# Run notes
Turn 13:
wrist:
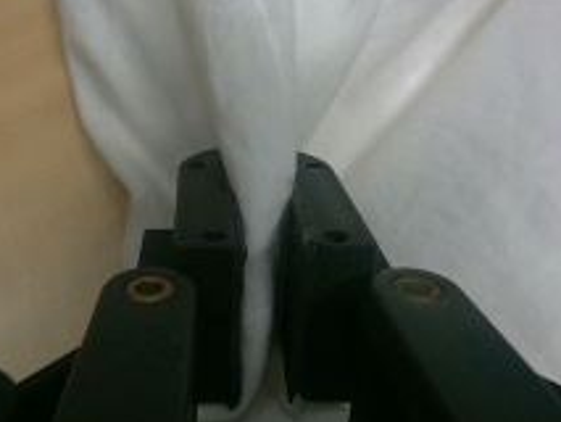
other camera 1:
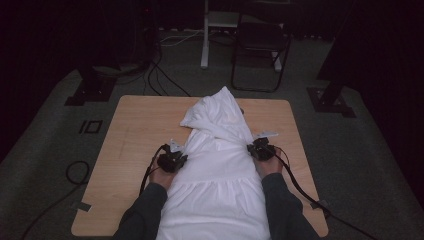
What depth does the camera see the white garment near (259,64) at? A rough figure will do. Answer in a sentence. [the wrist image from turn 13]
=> It's about 11 cm away.
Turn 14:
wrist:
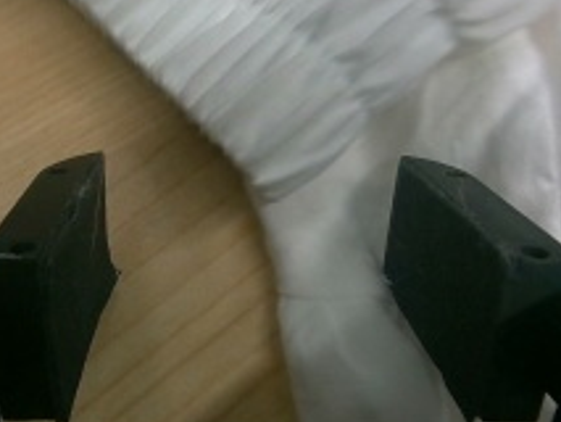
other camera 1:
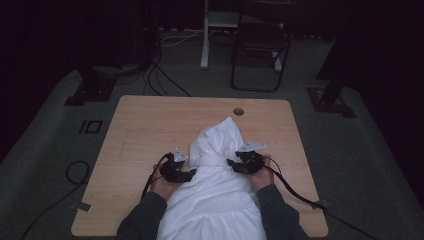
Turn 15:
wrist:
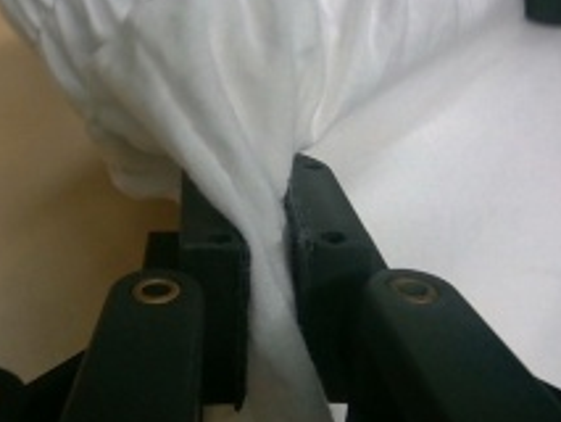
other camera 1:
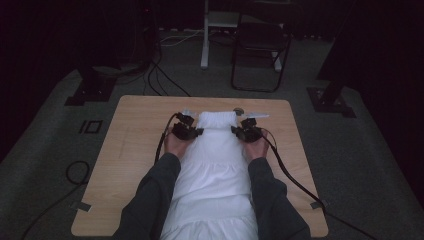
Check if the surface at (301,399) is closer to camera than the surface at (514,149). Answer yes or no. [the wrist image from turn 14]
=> Yes
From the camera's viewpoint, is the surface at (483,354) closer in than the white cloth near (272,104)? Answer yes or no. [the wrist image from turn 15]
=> Yes
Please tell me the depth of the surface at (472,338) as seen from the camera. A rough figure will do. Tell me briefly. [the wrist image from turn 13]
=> Depth: 7 cm.
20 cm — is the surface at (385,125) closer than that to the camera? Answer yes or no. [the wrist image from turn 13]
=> Yes
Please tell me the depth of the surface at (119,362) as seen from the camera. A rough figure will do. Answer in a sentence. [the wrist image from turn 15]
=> It's 6 cm away.
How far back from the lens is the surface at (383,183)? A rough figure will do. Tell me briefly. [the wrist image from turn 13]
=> Maybe 11 cm.
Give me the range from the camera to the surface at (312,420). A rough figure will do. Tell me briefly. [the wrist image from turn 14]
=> Around 9 cm.
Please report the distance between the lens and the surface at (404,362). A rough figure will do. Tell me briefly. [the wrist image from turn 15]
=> Maybe 6 cm.
